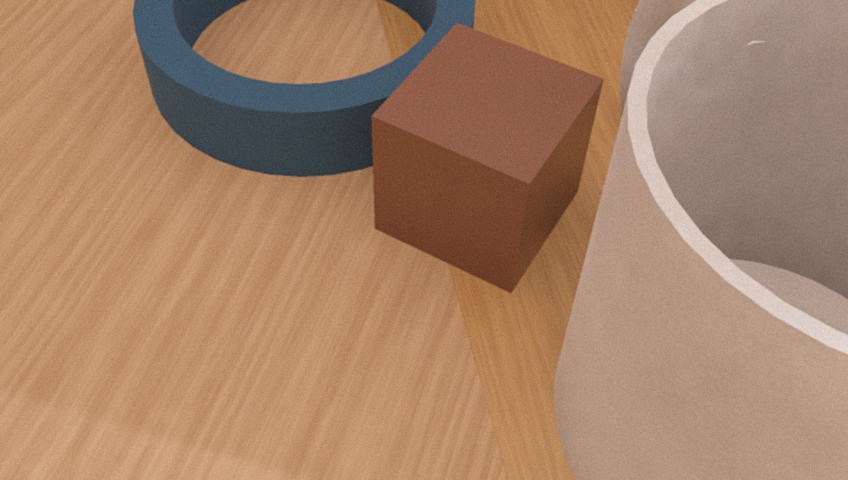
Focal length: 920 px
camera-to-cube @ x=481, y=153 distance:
205 millimetres
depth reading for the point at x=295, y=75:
281 millimetres
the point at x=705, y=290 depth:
130 millimetres
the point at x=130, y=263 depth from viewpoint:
234 millimetres
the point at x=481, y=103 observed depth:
215 millimetres
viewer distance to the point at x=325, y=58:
286 millimetres
